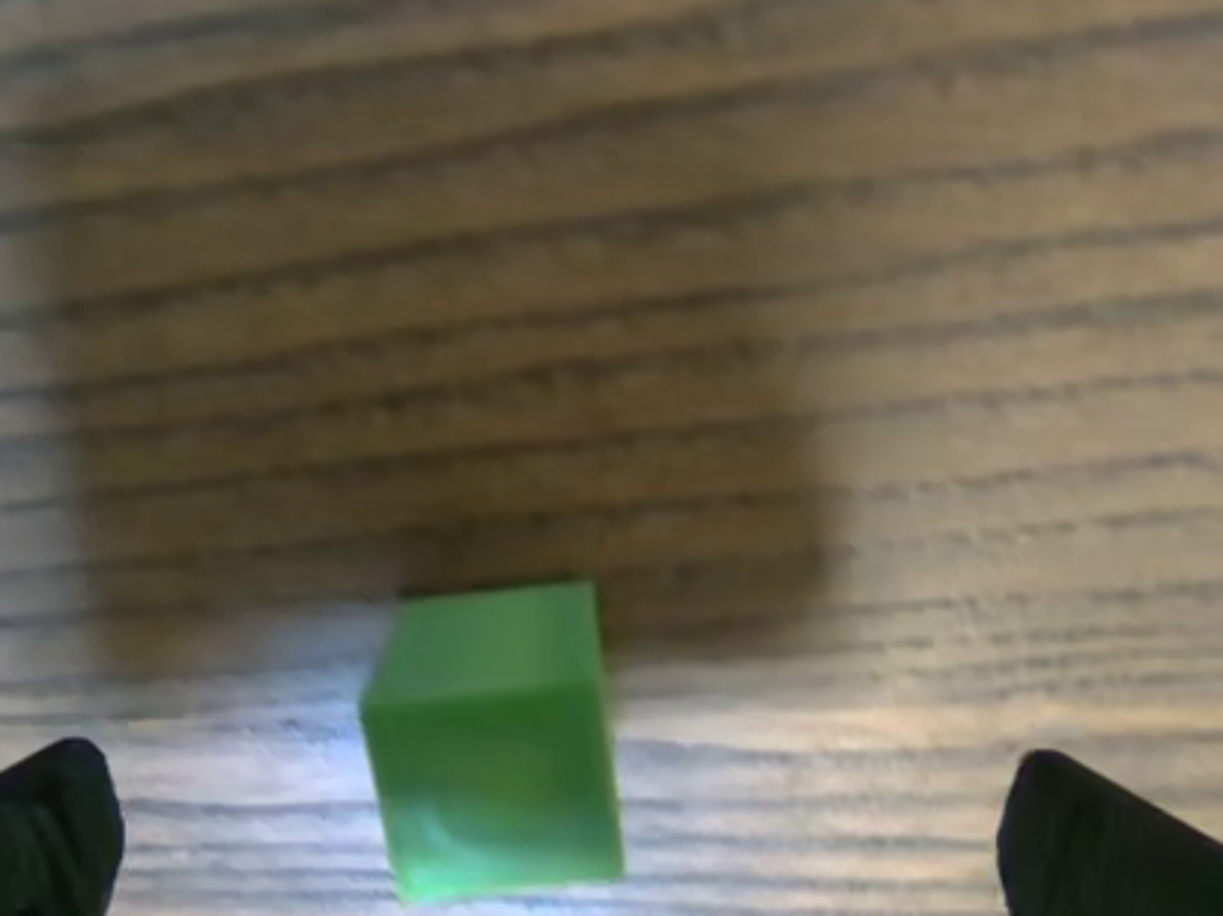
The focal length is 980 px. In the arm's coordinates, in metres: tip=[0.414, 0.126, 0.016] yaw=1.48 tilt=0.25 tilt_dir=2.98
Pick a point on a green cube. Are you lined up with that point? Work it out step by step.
Green cube: pixel (493, 741)
Spot straight below the gripper: (555, 771)
Offset right in the image ≈ -0.006 m
Offset up in the image ≈ 0.003 m
Image right, in the arm's axes = (cos(yaw), sin(yaw)) = (cos(1.48), sin(1.48)) = (0.091, 0.996)
Image up, in the arm's axes = (-sin(yaw), cos(yaw)) = (-0.996, 0.091)
Move = offset right × image right + offset up × image up = -0.006 × (0.091, 0.996) + 0.003 × (-0.996, 0.091) = (-0.004, -0.006) m
Goal = tip + move = (0.414, 0.126) + (-0.004, -0.006) = (0.410, 0.120) m
Length of the move = √((-0.004)² + (-0.006)²) = 0.007 m
Lined up (within 0.02 m)? 0.007 < 0.02, so yes
